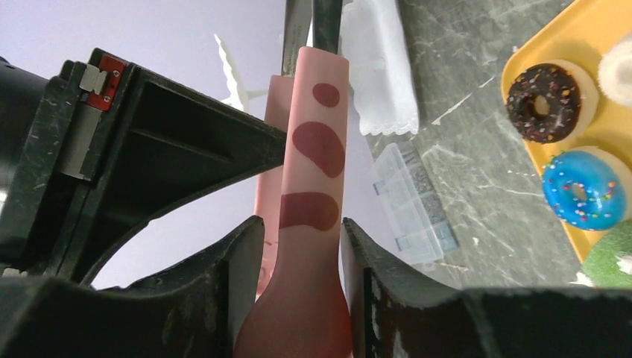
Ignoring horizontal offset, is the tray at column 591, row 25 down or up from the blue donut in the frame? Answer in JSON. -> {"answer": "up"}
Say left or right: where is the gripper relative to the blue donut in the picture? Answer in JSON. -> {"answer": "left"}
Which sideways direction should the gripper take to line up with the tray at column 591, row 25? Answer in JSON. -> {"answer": "right"}
